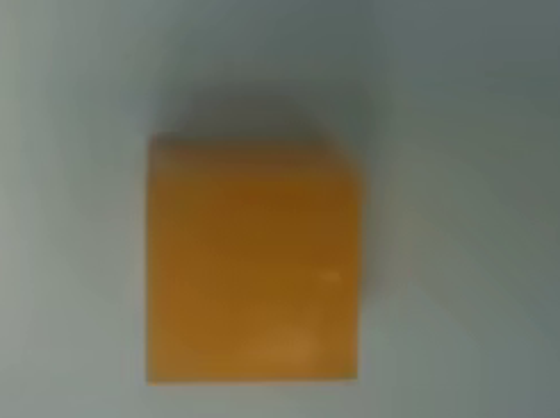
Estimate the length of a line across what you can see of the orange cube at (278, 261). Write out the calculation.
Physical size ≈ 3.9 cm
Edges: (146, 261), (363, 261)
Apparent size = 363 - 146 = 217 px
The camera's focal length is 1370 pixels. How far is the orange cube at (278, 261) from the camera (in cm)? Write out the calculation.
Depth = focal length · physical size / apparent size = 1370 · 3.9 / 217 = 24.6 cm
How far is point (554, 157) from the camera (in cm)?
29.2
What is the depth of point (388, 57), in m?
0.287
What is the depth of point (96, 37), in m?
0.283
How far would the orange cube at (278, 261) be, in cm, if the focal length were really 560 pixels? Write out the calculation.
Depth = focal length · physical size / apparent size = 560 · 3.9 / 217 = 10.1 cm
